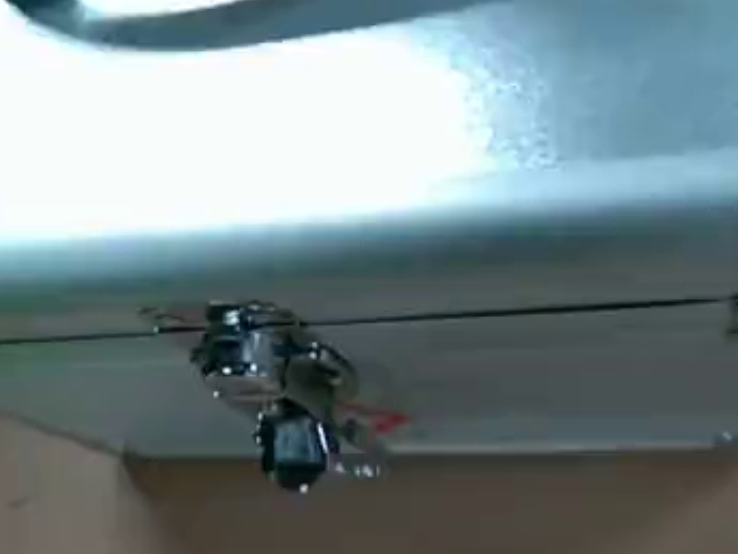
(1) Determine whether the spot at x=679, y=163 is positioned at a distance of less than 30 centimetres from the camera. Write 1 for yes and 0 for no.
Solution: 1
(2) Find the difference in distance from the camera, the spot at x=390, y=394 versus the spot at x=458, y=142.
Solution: 6.6 centimetres.
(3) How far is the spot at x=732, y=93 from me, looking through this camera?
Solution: 13.3 centimetres.
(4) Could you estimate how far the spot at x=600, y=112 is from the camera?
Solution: 14.0 centimetres.
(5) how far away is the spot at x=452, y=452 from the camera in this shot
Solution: 26.9 centimetres.
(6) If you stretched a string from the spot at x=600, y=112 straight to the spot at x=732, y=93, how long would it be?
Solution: 2.2 centimetres.
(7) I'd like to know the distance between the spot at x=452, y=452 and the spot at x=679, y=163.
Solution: 15.9 centimetres.
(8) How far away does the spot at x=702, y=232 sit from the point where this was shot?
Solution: 12.9 centimetres.
